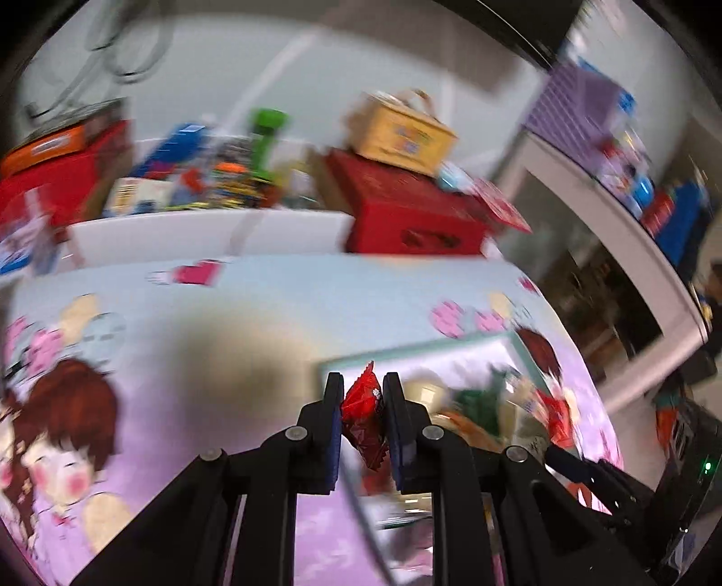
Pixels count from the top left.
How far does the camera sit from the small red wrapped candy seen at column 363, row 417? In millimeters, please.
104 millimeters, roughly.
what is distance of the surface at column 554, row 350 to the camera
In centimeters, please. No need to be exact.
40 centimeters.
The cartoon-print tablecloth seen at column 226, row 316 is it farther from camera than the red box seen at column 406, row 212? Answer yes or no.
No.
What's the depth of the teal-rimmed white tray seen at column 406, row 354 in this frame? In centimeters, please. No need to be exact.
It's about 28 centimeters away.
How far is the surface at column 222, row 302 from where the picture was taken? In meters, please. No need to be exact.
Maybe 0.26 meters.
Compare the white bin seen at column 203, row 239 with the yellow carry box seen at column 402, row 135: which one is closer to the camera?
The white bin is the nearer one.
